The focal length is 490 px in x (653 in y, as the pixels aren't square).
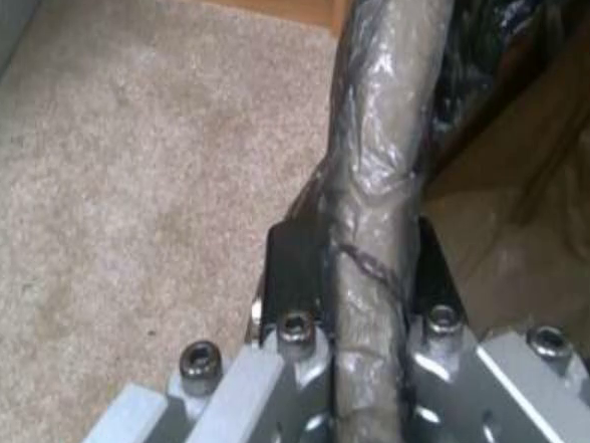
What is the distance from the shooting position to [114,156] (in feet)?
1.82

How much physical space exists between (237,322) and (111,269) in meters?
0.13

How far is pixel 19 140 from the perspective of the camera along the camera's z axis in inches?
22.06

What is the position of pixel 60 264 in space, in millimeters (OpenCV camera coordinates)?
(-226, 31, 476)

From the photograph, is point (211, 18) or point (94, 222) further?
point (211, 18)

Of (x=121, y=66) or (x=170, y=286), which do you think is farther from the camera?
(x=121, y=66)

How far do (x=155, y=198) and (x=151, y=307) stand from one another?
0.10 m

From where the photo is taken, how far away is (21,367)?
42.2cm

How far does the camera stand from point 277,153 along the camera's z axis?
56.5 cm

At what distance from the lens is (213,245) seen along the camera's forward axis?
492 millimetres

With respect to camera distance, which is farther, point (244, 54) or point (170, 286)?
point (244, 54)

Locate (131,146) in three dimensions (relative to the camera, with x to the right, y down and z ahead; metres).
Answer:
(-0.186, -0.065, 0.561)

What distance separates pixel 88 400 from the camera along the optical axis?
408 millimetres

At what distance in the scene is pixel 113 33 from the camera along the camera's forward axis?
67.4 cm

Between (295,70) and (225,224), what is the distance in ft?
0.72

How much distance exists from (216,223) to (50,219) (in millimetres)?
170

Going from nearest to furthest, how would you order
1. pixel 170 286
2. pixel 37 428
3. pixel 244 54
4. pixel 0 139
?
pixel 37 428 → pixel 170 286 → pixel 0 139 → pixel 244 54

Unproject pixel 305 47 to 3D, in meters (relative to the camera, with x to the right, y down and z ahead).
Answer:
(0.016, -0.182, 0.679)

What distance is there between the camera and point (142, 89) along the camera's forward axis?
613 mm

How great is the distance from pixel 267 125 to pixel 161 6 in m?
0.26

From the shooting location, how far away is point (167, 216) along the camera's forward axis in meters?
0.51

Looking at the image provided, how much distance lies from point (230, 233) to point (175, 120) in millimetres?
152

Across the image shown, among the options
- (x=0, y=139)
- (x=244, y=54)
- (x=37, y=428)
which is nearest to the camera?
(x=37, y=428)
